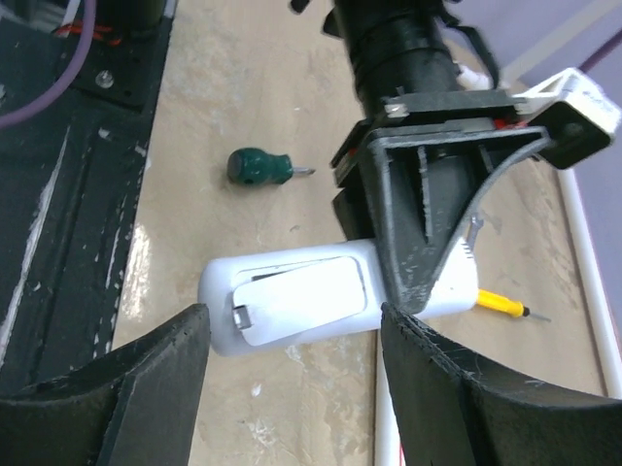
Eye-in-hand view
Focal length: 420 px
How far away does the spot at (515, 252) sit from the point where this was shot in centimetres? No need to be exact.
Answer: Approximately 57 centimetres.
Find the depth of the spot at (27, 36). In centimetres, please. No need to be exact.
Answer: Approximately 33 centimetres.
Find the distance between the spot at (240, 105) and the camera. In centimetres, please. No need to be exact.
Answer: Approximately 42 centimetres.
For this image, determine the depth of the spot at (259, 27). In centimetres, please. No need to be exact.
Answer: Approximately 48 centimetres.
Is the spot at (406, 87) more in the foreground than the spot at (54, 24)? Yes or no?
Answer: Yes.
Quick one: depth of the spot at (19, 287) in centimetres? No need to be exact.
Answer: Approximately 26 centimetres.
Judging from the image, how far is the spot at (259, 27) from the spot at (240, 105) in centimetres? No need to be exact.
Answer: Approximately 12 centimetres.
